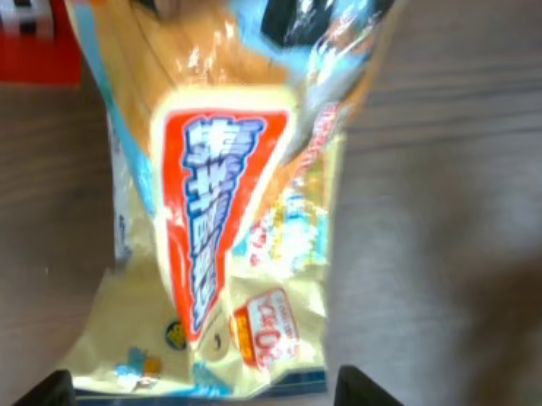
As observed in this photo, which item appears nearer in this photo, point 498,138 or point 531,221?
point 498,138

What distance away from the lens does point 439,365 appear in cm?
30.2

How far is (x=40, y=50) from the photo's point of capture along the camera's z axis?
0.482ft

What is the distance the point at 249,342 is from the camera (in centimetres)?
20.5

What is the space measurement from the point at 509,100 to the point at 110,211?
7.29 inches

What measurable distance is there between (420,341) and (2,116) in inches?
9.89

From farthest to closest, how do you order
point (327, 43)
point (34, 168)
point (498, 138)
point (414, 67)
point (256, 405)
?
point (256, 405)
point (498, 138)
point (414, 67)
point (34, 168)
point (327, 43)

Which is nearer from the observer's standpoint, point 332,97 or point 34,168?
point 332,97

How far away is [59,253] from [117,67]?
11.9 centimetres

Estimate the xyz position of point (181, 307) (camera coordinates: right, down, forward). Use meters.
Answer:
(-0.032, 0.037, 0.163)

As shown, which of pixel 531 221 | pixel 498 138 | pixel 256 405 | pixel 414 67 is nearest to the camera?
pixel 414 67

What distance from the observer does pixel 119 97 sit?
0.126 meters

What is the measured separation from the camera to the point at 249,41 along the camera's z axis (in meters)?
0.128

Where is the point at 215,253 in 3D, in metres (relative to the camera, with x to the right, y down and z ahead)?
(-0.020, 0.018, 0.170)

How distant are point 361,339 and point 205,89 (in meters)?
0.197

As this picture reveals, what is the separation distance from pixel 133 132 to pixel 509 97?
176 millimetres

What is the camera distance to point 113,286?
196 mm

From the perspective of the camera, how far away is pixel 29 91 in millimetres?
177

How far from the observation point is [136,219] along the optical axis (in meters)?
0.189

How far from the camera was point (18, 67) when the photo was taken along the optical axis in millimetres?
143

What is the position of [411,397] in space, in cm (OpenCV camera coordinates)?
(8.9, 12.5, 31.1)

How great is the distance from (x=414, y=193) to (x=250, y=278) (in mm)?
93
